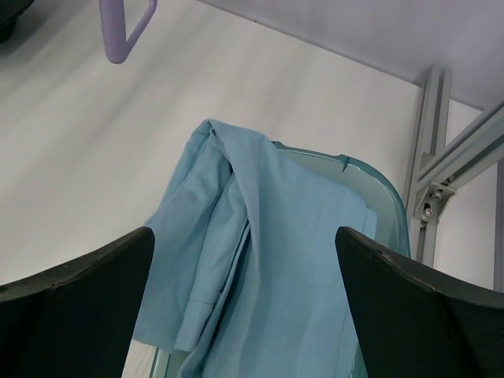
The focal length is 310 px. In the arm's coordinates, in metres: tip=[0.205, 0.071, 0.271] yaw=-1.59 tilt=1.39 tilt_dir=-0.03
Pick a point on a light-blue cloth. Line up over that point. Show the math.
Light-blue cloth: at (244, 294)
Where the gripper would land: (227, 295)
Offset right in the image ~ 0.016 m
Offset up in the image ~ 0.001 m
Image right, in the arm's axes = (cos(yaw), sin(yaw)) = (cos(-1.59), sin(-1.59)) = (-0.019, -1.000)
Image up, in the arm's axes = (-sin(yaw), cos(yaw)) = (1.000, -0.019)
Move = offset right * image right + offset up * image up = 0.016 * (-0.019, -1.000) + 0.001 * (1.000, -0.019) = (0.001, -0.016) m
Goal = tip + move = (0.205, 0.071) + (0.001, -0.016) = (0.206, 0.055) m
Length of the move = sqrt(0.001**2 + (-0.016)**2) = 0.016 m
Already lined up (within 0.02 m)? 0.016 < 0.02, so yes
